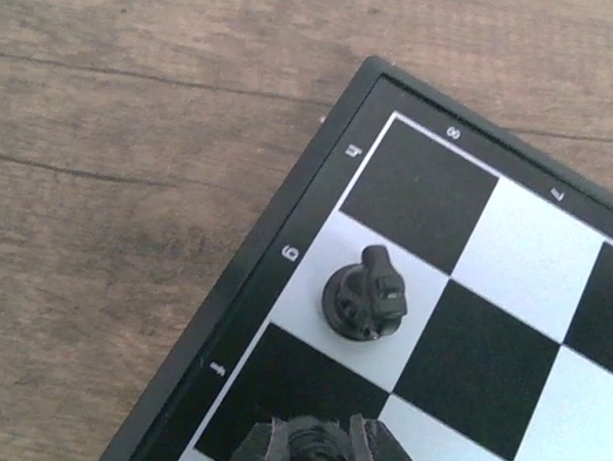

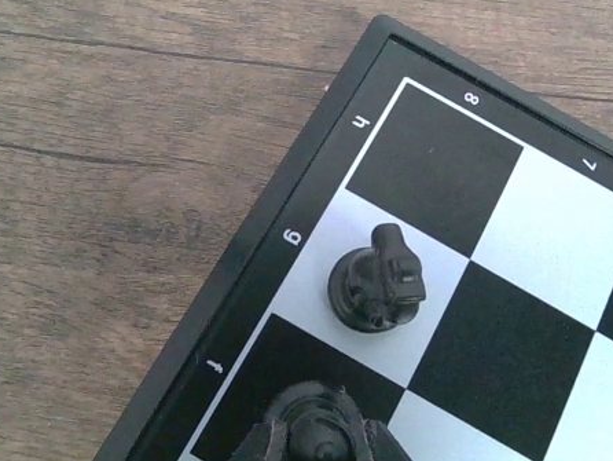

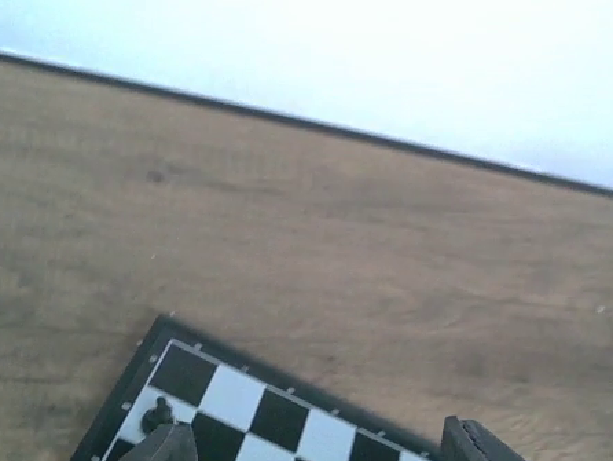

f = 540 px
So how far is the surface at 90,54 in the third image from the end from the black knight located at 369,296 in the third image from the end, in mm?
113 mm
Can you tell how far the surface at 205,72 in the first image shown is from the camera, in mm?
160 mm
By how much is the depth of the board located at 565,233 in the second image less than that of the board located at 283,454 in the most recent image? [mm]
184 mm
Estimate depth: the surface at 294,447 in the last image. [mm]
310 mm
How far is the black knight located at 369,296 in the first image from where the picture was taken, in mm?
99 mm
